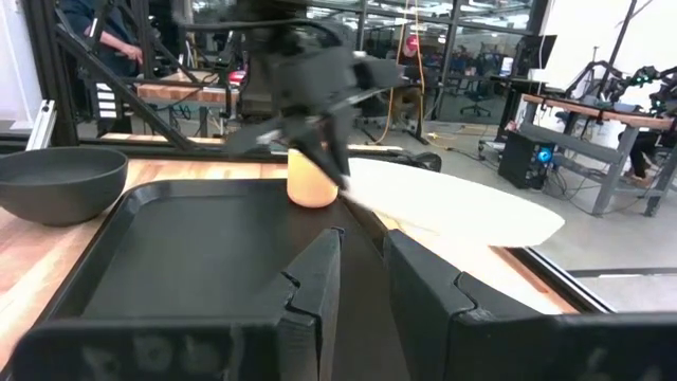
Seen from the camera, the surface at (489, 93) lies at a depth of 453.2 centimeters.
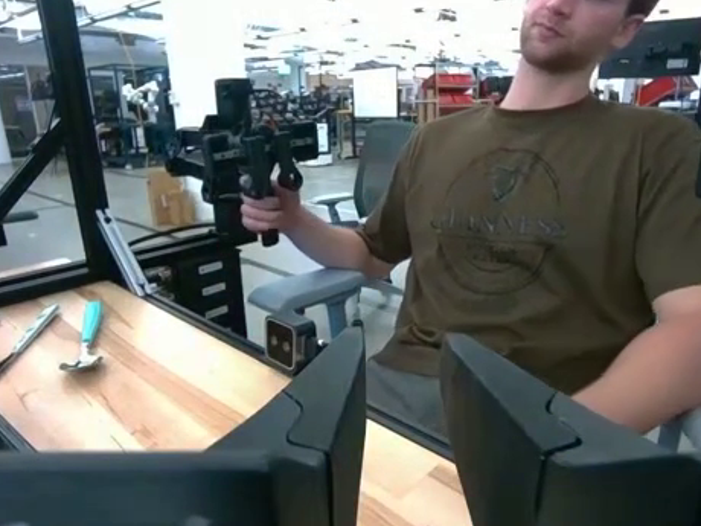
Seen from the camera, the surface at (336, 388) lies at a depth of 7.6 centimeters.
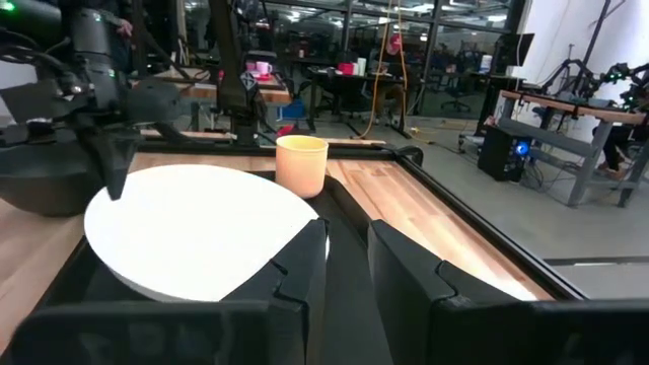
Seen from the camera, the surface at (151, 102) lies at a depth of 34.6 centimeters.
